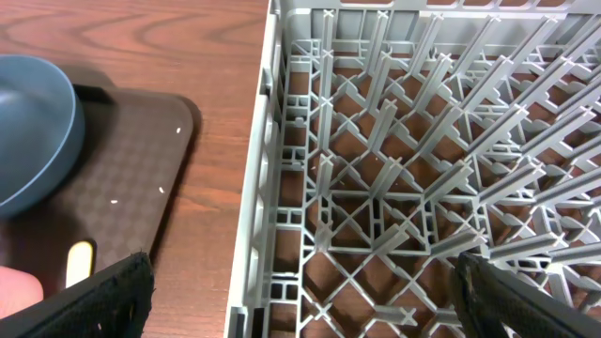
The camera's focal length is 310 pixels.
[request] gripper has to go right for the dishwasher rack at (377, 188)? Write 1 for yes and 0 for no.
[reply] 1
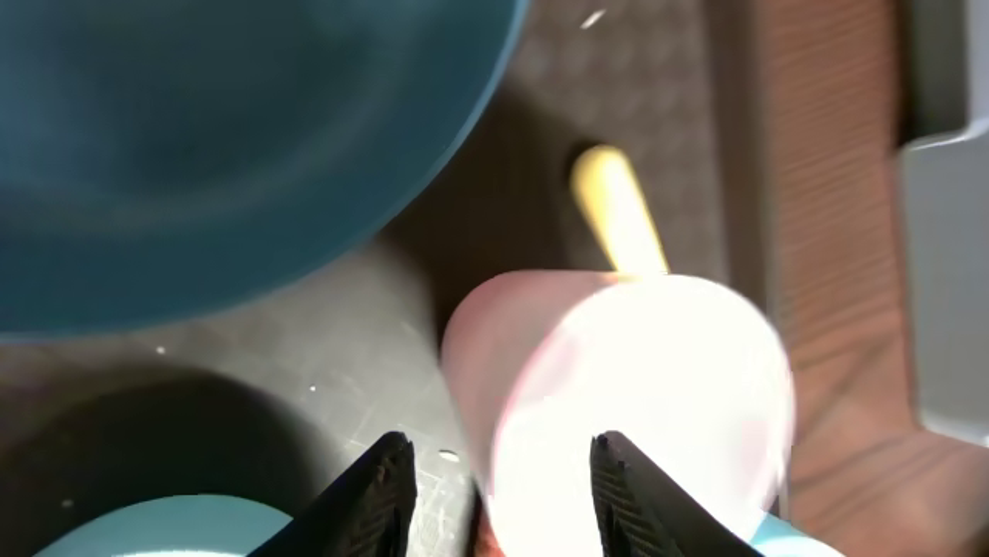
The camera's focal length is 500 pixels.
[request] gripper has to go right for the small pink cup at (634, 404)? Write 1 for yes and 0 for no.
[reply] 1
